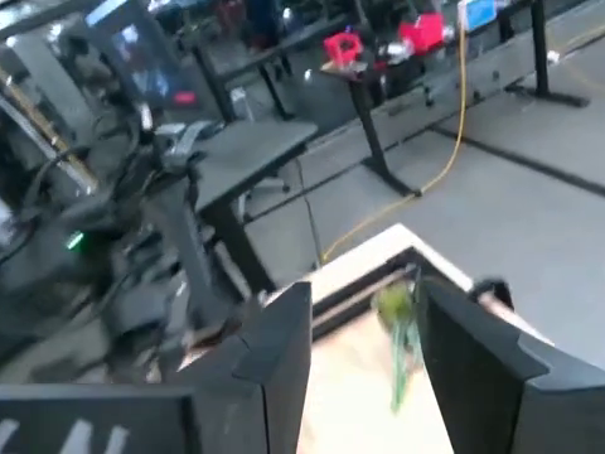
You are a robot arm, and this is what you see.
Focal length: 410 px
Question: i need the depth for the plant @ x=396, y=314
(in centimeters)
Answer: approximately 61.4 centimeters

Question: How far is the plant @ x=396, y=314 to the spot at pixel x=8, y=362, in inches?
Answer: approximately 119.9 inches

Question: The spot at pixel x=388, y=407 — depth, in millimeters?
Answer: approximately 573 millimeters

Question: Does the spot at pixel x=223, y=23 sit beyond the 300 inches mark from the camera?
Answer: no

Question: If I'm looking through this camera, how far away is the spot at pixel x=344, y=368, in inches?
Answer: approximately 25.9 inches

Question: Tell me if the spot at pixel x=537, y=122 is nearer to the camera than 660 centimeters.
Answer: yes

